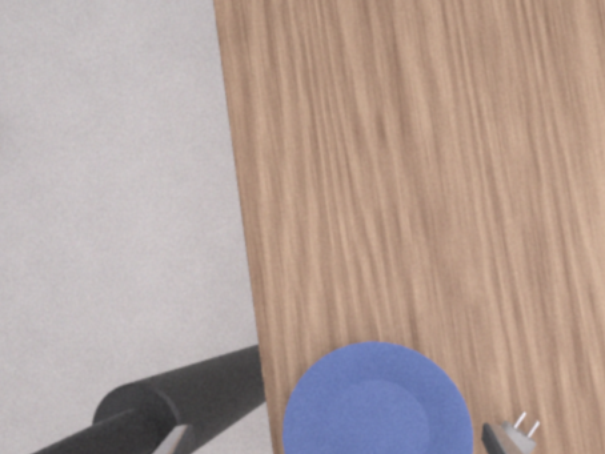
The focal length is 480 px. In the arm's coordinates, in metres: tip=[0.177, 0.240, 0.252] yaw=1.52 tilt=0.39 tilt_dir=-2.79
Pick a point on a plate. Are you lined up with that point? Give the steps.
Plate: pixel (377, 437)
Where the gripper would land: (384, 351)
Gap right in the image ~ -0.007 m
Gap up in the image ~ -0.077 m
Image right, in the arm's axes = (cos(yaw), sin(yaw)) = (cos(1.52), sin(1.52)) = (0.051, 0.999)
Image up, in the arm's axes = (-sin(yaw), cos(yaw)) = (-0.999, 0.051)
Move = gap right * image right + gap up * image up = -0.007 * (0.051, 0.999) + (-0.077) * (-0.999, 0.051) = (0.077, -0.011) m
New position = tip + move = (0.177, 0.240) + (0.077, -0.011) = (0.254, 0.229) m
Distance to move = sqrt(0.077**2 + (-0.011)**2) = 0.078 m
Lined up (within 0.02 m)? 0.078 >= 0.02, so no
